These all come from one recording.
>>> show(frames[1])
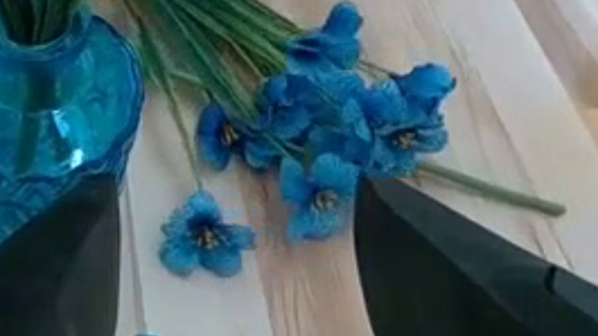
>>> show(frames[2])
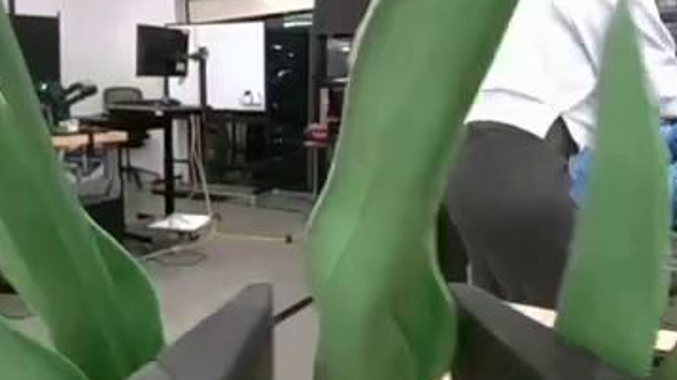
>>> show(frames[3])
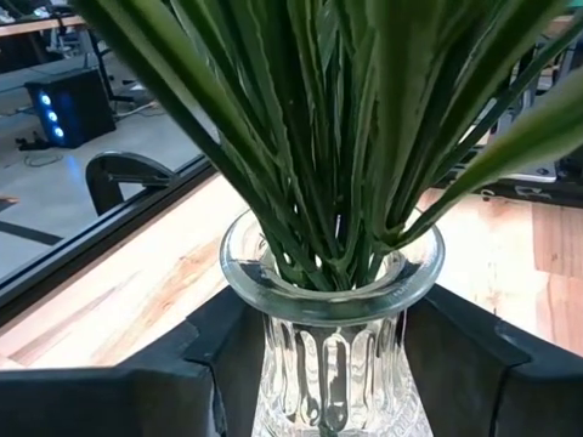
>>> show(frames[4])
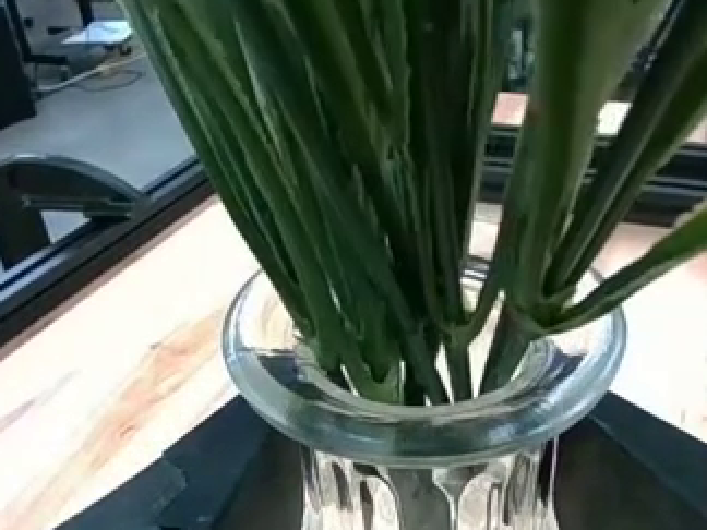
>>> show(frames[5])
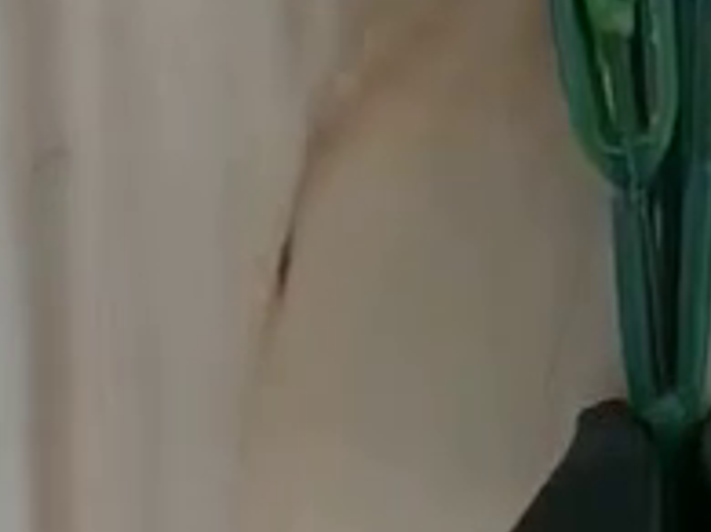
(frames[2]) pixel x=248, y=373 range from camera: 7.8 centimetres.
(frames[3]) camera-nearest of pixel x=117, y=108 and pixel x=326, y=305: Pixel x=326, y=305.
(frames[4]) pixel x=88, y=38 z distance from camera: 382.1 centimetres.
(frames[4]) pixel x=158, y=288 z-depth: 34.9 centimetres.
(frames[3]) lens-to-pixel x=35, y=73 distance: 281.0 centimetres.
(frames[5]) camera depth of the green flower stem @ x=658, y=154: 10.1 centimetres.
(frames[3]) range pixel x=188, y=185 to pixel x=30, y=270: 16.1 centimetres.
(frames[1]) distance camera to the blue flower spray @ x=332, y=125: 29.3 centimetres.
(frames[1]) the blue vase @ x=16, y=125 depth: 17.9 centimetres.
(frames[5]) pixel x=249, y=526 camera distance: 11.5 centimetres.
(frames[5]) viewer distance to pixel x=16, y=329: 11.3 centimetres.
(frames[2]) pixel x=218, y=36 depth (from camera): 541.6 centimetres.
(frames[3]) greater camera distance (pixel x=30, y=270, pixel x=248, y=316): Pixel x=30, y=270.
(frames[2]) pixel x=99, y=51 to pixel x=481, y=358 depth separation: 495.8 centimetres.
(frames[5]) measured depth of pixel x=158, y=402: 11.3 centimetres.
